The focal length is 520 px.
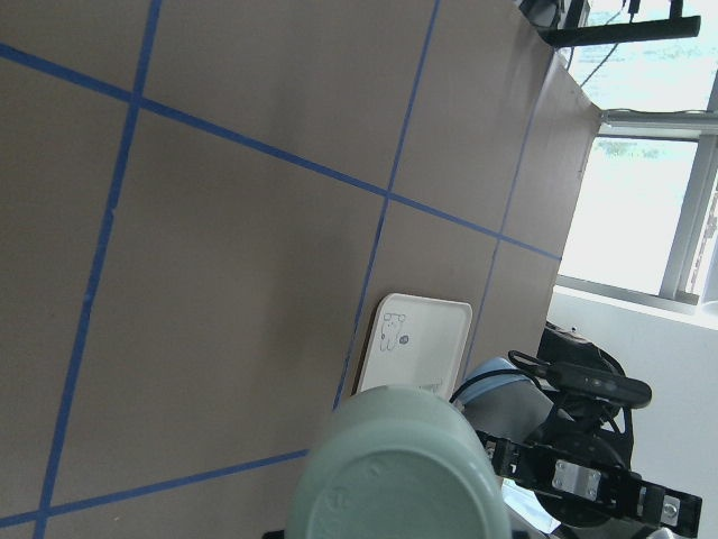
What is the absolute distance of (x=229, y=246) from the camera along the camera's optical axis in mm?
588

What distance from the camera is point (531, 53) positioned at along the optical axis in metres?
1.016

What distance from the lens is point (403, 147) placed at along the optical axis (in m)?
0.783

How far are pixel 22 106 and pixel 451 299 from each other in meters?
0.758

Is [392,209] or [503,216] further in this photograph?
[503,216]

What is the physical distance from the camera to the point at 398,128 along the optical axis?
76.4 centimetres

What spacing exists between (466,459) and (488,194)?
0.906 metres

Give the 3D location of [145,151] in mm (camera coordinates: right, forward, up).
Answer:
(-202, 492, 114)

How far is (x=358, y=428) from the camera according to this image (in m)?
0.167

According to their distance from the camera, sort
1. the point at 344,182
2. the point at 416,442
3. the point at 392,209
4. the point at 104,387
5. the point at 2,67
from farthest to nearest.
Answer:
the point at 392,209 > the point at 344,182 > the point at 104,387 > the point at 2,67 > the point at 416,442

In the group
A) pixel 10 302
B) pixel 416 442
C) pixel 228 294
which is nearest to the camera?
pixel 416 442

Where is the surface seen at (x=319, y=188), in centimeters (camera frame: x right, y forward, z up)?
(-5.1, 67.1, 10.8)

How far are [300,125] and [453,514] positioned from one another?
21.31 inches

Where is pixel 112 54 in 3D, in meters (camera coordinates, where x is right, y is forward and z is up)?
(-0.214, 0.451, 0.189)

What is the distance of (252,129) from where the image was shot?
57.6cm

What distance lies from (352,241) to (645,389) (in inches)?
16.57

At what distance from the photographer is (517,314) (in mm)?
1262

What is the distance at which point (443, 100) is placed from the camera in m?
0.832

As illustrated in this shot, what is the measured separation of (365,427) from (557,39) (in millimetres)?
1247

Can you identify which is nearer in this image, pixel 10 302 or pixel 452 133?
pixel 10 302

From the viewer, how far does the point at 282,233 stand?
642 millimetres

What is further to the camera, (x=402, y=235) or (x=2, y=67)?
(x=402, y=235)

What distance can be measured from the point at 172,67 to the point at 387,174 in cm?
35.7
